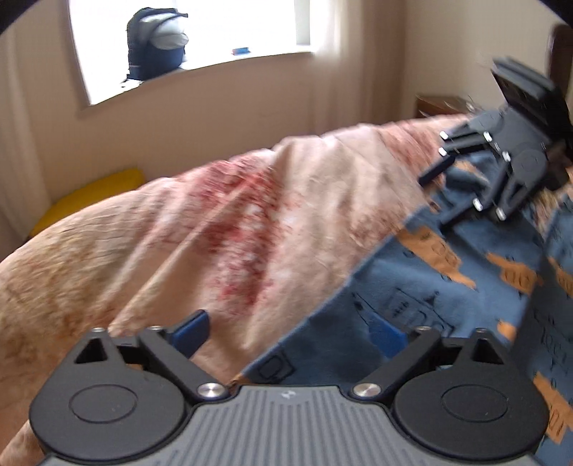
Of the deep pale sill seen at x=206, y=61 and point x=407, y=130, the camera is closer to point x=407, y=130.
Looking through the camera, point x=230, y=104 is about 128.3 cm away.
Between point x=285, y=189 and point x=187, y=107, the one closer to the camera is point x=285, y=189.
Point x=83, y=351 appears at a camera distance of 6.7 cm.
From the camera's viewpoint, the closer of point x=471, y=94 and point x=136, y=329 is point x=136, y=329.
